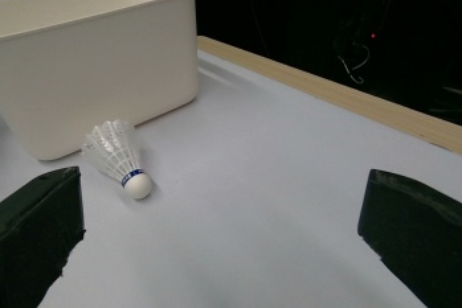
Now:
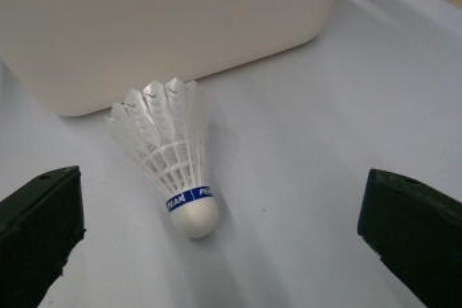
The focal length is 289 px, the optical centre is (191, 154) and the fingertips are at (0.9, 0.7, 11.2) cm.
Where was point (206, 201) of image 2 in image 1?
[142, 175]
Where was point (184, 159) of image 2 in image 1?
[128, 157]
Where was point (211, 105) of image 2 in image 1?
[140, 140]
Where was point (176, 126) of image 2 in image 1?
[121, 141]
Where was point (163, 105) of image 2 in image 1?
[113, 131]
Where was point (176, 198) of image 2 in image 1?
[126, 176]
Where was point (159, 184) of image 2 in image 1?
[116, 173]
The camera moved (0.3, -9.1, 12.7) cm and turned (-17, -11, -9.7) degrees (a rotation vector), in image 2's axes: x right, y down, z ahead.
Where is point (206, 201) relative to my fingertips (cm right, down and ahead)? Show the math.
Match in image 1: (142, 175)
Lens distortion: small
Without the rotation = (142, 175) rotated by (17, 11, 9.7) degrees = (202, 85)
Shift in y = 85 - 201 = -116 px
Pixels from centre = 85 - 154 = -69 px
Depth = (focal length × move down - pixels from centre × move ahead) / shift = (289 × (-9.1) - (-69) × 12.7) / (-116) = (-2629.9 - (-876.3)) / (-116) = -1753.6 / (-116) = 15.1 cm
Right of the camera = (x - centre x) × depth / focal length = (206 - 191) × 15.1 / 289 = 0.8 cm
Down from the camera = (y - centre y) × depth / focal length = (201 - 154) × 15.1 / 289 = 2.5 cm
From the fingertips = (right, down, depth) - fingertips = (0.8, 2.5, 15.1) - (0.9, 0.7, 11.2) = (-0.1, 1.8, 3.9) cm
Between the fingers? no
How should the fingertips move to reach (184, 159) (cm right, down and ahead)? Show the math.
Match in image 1: (128, 157)
Lens distortion: small
Without the rotation = (128, 157) rotated by (17, 11, 9.7) degrees = (191, 64)
Shift in y = 64 - 159 = -95 px
Pixels from centre = 64 - 154 = -90 px
Depth = (focal length × move down - pixels from centre × move ahead) / shift = (289 × (-9.1) - (-90) × 12.7) / (-95) = (-2629.9 - (-1143)) / (-95) = -1486.9 / (-95) = 15.7 cm
Right of the camera = (x - centre x) × depth / focal length = (184 - 191) × 15.7 / 289 = -0.4 cm
Down from the camera = (y - centre y) × depth / focal length = (159 - 154) × 15.7 / 289 = 0.3 cm
From the fingertips = (right, down, depth) - fingertips = (-0.4, 0.3, 15.7) - (0.9, 0.7, 11.2) = (-1.3, -0.4, 4.5) cm
Between the fingers? no
